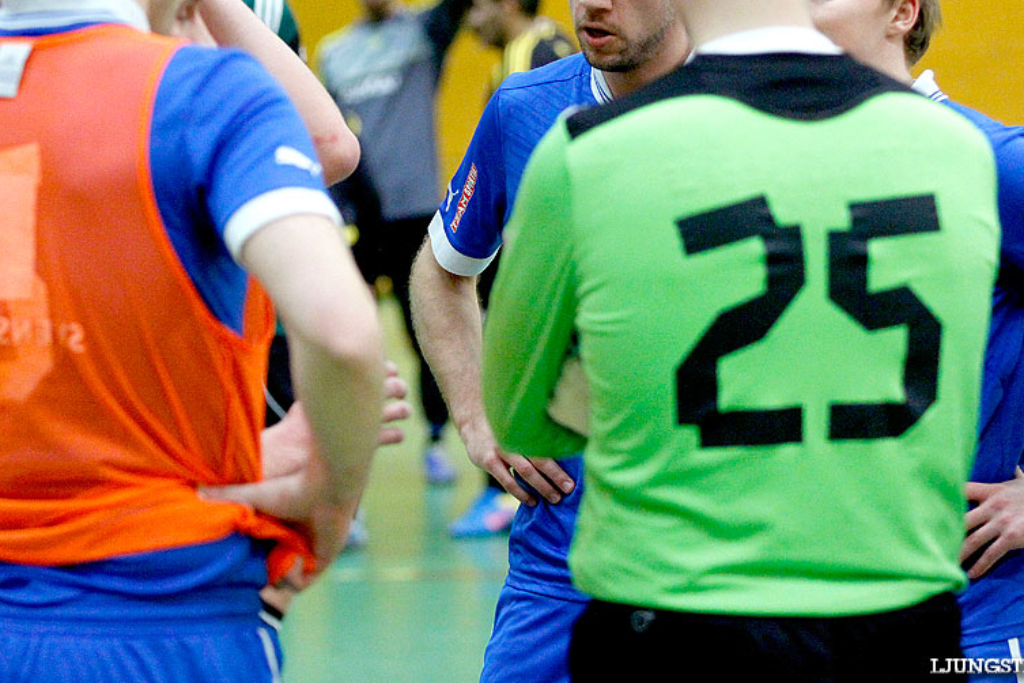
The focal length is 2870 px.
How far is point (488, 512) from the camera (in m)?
11.633
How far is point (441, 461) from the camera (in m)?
13.219
